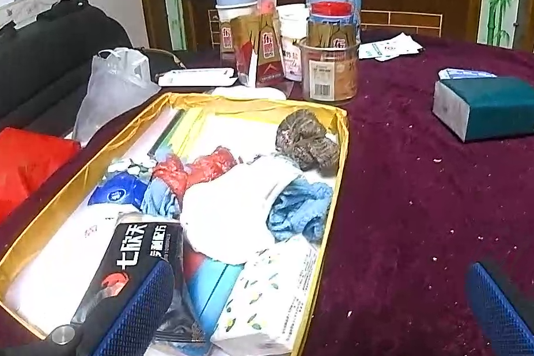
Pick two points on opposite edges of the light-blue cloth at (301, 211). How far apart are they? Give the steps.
Actual size ≈ 3.8 cm
Edge pixels: (273, 205), (326, 217)
Apparent size = √((326 − 273)² + (217 − 205)²) = 54 px
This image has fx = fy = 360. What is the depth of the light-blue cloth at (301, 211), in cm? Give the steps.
Depth = focal length × actual size ÷ apparent size = 360 × 3.8 ÷ 54 = 25.3 cm
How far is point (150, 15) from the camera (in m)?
1.526
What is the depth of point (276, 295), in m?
0.182
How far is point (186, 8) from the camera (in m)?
1.445
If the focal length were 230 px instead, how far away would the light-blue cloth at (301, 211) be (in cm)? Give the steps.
Depth = focal length × actual size ÷ apparent size = 230 × 3.8 ÷ 54 = 16.2 cm
